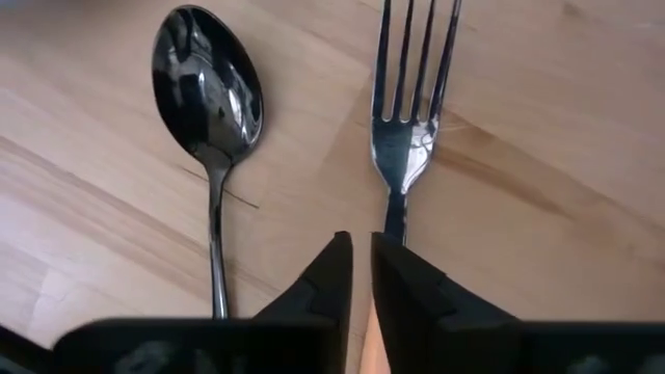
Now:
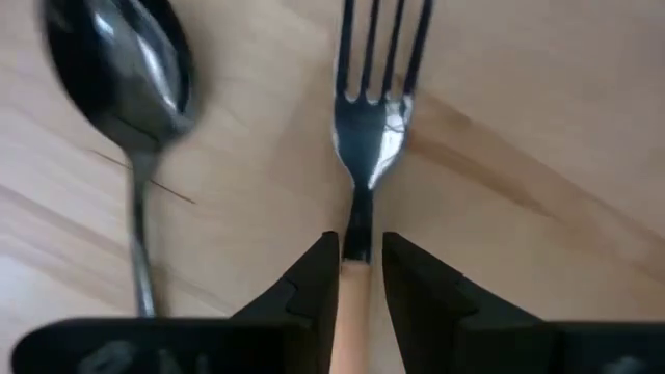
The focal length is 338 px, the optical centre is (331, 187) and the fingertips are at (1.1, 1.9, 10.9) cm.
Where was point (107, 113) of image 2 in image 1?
[195, 138]
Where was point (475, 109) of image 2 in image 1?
[495, 124]
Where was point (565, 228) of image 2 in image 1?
[578, 225]
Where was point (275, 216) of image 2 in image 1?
[325, 219]
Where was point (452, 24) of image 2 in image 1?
[472, 55]
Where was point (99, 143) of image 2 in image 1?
[186, 162]
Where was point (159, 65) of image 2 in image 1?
[236, 100]
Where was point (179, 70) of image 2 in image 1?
[251, 102]
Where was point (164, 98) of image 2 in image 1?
[238, 124]
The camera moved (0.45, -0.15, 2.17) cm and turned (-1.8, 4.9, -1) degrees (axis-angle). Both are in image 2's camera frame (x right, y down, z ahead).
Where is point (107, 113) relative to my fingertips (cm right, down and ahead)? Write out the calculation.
Match in image 1: (195, 138)
Lens distortion: small
Without the rotation = (195, 138) rotated by (1.8, -4.9, 1) degrees = (160, 122)
Shift in x = 160 - 107 = 53 px
Pixels from centre = 160 - 331 = -171 px
Depth = (focal length * move right - pixels from centre * move ahead) / shift = (338 * 0.45 - (-171) * 2.17) / 53 = (152.1 - (-371.07)) / 53 = 523.17 / 53 = 9.9 cm
Right of the camera = (x - centre x) * depth / focal length = (107 - 331) * 9.9 / 338 = -6.6 cm
Down from the camera = (y - centre y) * depth / focal length = (113 - 187) * 9.9 / 338 = -2.2 cm
From the fingertips = (right, down, depth) - fingertips = (-6.6, -2.2, 9.9) - (1.1, 1.9, 10.9) = (-7.7, -4.1, -1.0) cm
Is that point where the fingertips would close? no
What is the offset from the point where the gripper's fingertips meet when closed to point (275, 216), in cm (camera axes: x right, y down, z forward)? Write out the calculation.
Match in image 1: (325, 219)
Lens distortion: small
Without the rotation = (325, 219) rotated by (1.8, -4.9, 1) degrees = (296, 208)
Shift in x = 296 - 275 = 21 px
Pixels from centre = 296 - 331 = -35 px
Depth = (focal length * move right - pixels from centre * move ahead) / shift = (338 * 0.45 - (-35) * 2.17) / 21 = (152.1 - (-75.95)) / 21 = 228.05 / 21 = 10.9 cm
Right of the camera = (x - centre x) * depth / focal length = (275 - 331) * 10.9 / 338 = -1.8 cm
Down from the camera = (y - centre y) * depth / focal length = (216 - 187) * 10.9 / 338 = 0.9 cm
From the fingertips = (right, down, depth) - fingertips = (-1.8, 0.9, 10.9) - (1.1, 1.9, 10.9) = (-2.9, -1.0, 0.0) cm
Is that point where the fingertips would close? maybe
